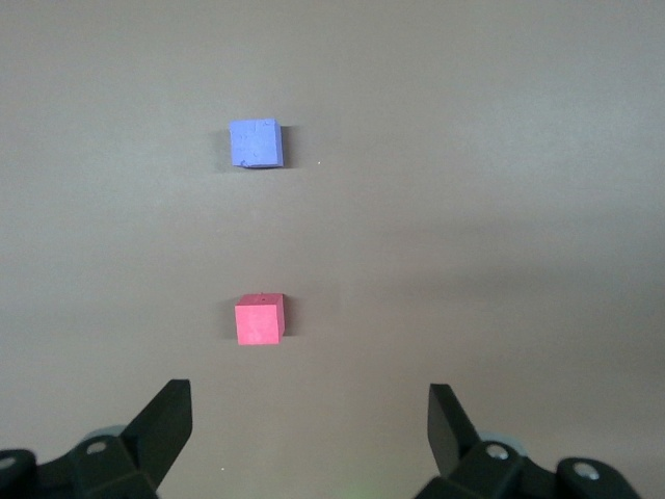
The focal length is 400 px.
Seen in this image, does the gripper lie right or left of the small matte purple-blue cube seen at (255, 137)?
right
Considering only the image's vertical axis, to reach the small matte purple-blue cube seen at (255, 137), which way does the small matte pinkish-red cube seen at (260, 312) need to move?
up
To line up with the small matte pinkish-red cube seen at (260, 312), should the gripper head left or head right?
left
